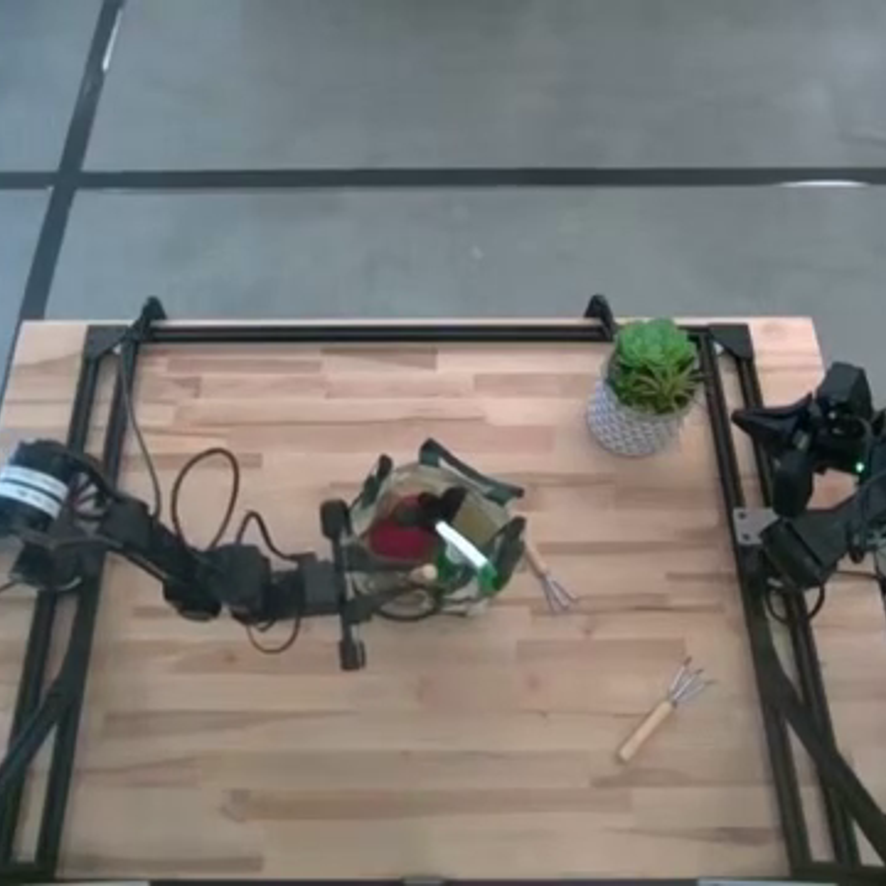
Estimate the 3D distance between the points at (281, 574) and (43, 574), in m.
0.28
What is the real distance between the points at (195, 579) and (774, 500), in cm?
59.7
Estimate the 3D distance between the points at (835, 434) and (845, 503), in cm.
22.3
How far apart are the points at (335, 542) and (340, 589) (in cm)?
5.2
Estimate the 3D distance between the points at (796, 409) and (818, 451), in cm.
5.1
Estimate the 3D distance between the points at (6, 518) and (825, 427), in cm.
74.6
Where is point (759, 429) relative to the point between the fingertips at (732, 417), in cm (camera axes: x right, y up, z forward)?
1.6, -1.4, -3.0
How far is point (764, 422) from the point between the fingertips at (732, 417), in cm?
3.9
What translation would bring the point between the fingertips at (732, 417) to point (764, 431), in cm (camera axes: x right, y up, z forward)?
2.0, -1.7, -3.1
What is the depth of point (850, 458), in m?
0.76
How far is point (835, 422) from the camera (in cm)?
72.6
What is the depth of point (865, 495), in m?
0.91
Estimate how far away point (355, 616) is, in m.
0.84
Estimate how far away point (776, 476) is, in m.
0.75
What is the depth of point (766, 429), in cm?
81.3
